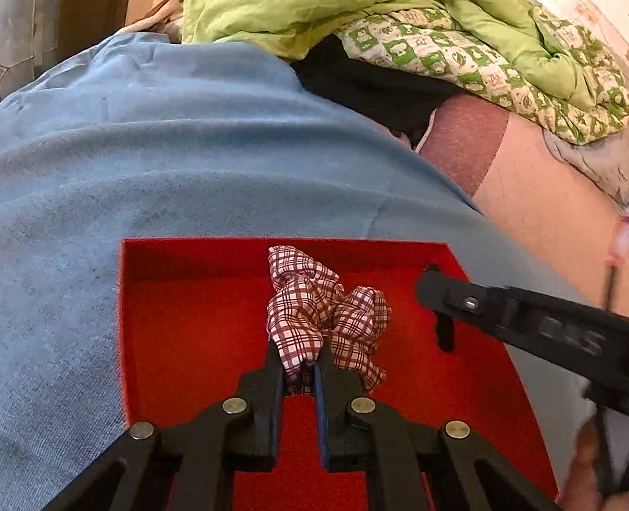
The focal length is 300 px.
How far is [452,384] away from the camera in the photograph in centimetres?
18.8

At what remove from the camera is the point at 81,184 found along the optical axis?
0.158 meters

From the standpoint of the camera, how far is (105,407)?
0.103 meters

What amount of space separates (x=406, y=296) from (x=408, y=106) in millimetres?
362

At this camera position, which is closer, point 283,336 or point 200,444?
point 200,444

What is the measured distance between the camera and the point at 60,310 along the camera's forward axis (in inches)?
4.60

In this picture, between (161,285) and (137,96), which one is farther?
(137,96)

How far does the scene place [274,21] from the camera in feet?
1.075

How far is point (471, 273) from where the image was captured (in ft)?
0.973

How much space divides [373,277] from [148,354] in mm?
159

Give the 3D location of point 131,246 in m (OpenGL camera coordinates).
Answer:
(-0.088, 0.005, -0.127)

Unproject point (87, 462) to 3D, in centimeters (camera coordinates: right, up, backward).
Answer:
(-10.0, -9.1, -8.1)

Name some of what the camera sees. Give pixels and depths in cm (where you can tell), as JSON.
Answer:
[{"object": "blue cloth", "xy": [130, 160], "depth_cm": 19.4}, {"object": "pink sheet", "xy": [541, 204], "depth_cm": 41.4}, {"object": "dark garment", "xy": [368, 86], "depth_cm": 42.2}, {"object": "red-and-white checked scrunchie", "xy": [317, 307], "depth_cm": 13.0}, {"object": "red tray", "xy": [185, 333], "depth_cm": 14.1}, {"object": "black tie", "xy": [446, 333]}]

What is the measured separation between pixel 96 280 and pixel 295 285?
4.43 inches

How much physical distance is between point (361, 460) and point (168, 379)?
101 mm

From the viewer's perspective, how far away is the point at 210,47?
330 millimetres

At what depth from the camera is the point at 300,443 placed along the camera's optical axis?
130mm

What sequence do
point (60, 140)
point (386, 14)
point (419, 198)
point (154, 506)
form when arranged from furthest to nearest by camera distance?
point (386, 14)
point (419, 198)
point (60, 140)
point (154, 506)
